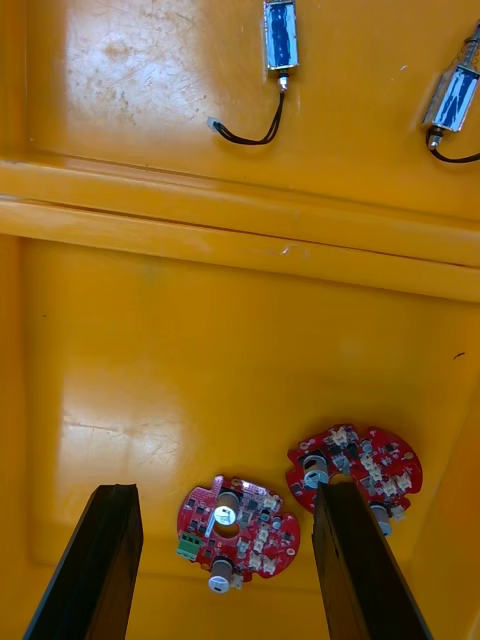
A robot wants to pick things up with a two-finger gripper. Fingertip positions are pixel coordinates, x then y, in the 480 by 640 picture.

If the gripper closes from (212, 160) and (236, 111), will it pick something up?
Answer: Yes

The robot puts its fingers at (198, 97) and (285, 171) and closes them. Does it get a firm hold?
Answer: Yes

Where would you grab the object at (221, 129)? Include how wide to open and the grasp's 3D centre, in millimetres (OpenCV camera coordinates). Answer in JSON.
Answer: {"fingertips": [[245, 111], [245, 169]], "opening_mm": 29, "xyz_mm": [8, -91, 209]}

